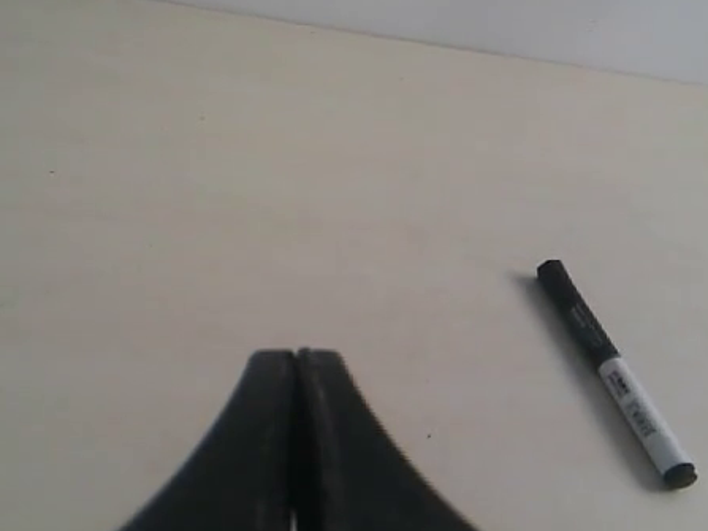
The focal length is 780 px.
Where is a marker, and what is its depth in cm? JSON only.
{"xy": [669, 457], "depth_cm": 37.1}
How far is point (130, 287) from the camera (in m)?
0.395
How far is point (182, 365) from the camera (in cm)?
36.3
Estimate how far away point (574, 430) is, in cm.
38.6
